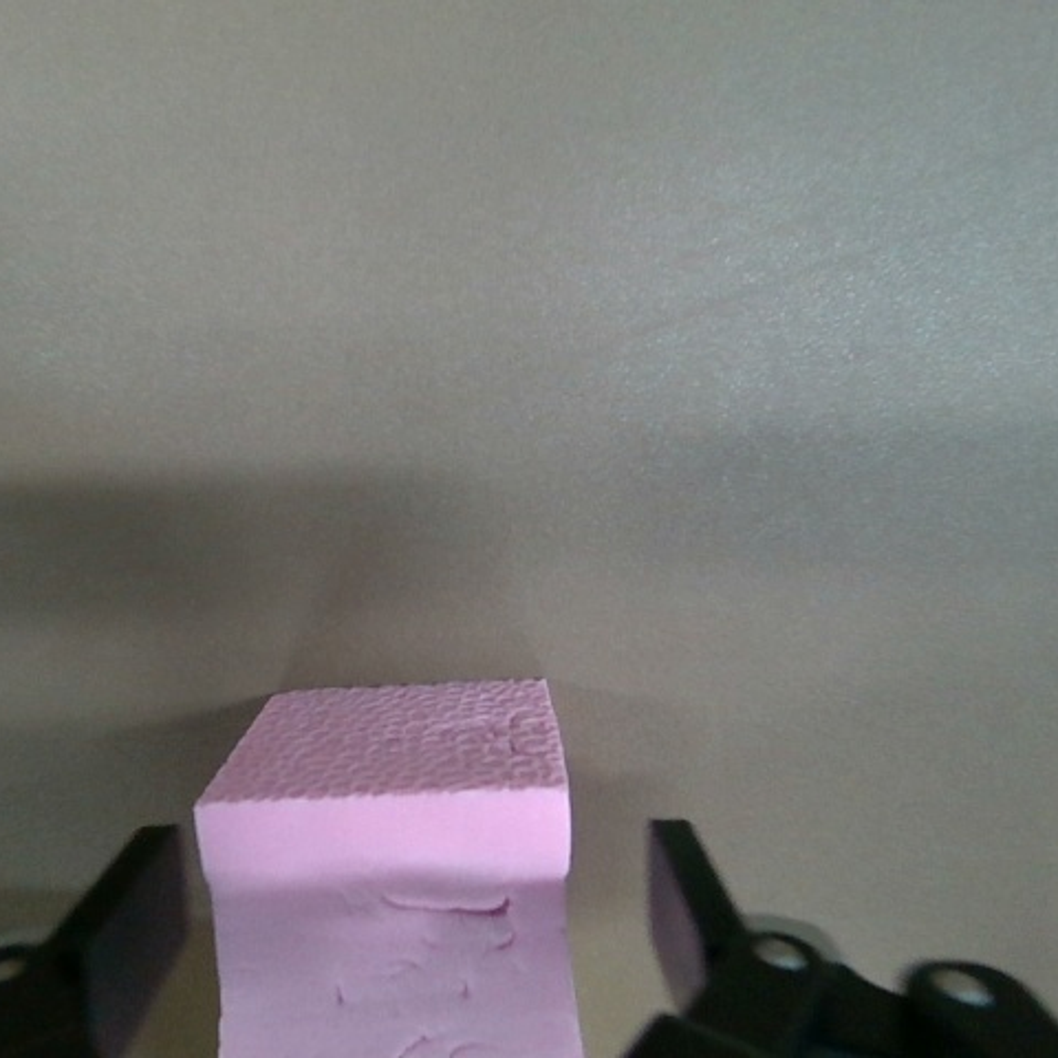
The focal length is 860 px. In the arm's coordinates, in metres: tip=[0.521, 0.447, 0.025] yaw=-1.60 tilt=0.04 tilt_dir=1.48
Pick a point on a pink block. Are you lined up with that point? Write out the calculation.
Pink block: at (391, 884)
Spot straight below the gripper: (416, 843)
Error right in the picture ≈ 0.000 m
Error up in the picture ≈ 0.012 m (measured in the arm's xy plane; from this camera angle, the point appears below the landing spot)
Picture right, in the arm's axes = (cos(yaw), sin(yaw)) = (cos(-1.60), sin(-1.60)) = (-0.029, -1.000)
Picture up, in the arm's axes = (-sin(yaw), cos(yaw)) = (1.000, -0.029)
Move = error right × picture right + error up × picture up = 0.000 × (-0.029, -1.000) + 0.012 × (1.000, -0.029) = (0.012, 0.000) m
Goal = tip + move = (0.521, 0.447) + (0.012, 0.000) = (0.533, 0.447) m
Length of the move = √(0.012² + 0.000²) = 0.012 m
Lined up (within 0.02 m)? 0.012 < 0.02, so yes
